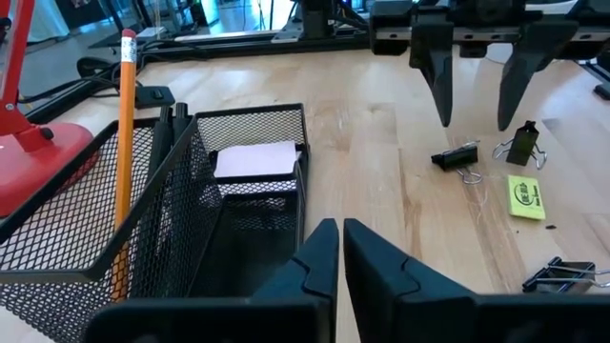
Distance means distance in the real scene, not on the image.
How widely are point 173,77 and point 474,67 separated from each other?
1.545 feet

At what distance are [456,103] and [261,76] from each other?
28.5 cm

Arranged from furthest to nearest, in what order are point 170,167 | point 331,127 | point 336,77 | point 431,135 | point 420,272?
1. point 336,77
2. point 331,127
3. point 431,135
4. point 170,167
5. point 420,272

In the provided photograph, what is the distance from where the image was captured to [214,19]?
14.150 feet

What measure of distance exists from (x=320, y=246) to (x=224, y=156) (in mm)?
219

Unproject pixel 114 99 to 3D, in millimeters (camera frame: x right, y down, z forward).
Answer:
(-303, -119, 482)

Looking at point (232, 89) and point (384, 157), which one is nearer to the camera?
point (384, 157)

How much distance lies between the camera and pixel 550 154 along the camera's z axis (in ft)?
0.865

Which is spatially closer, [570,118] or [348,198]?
[348,198]

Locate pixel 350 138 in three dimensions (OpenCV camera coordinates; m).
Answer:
(0.044, -0.038, 0.320)

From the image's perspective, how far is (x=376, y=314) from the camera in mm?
70

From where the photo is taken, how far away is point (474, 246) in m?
0.202

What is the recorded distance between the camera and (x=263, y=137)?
0.971ft

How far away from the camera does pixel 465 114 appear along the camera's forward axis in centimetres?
33.1

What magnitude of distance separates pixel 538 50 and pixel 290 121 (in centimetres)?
20.4

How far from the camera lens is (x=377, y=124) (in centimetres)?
33.6

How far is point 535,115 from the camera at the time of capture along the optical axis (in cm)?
31.4
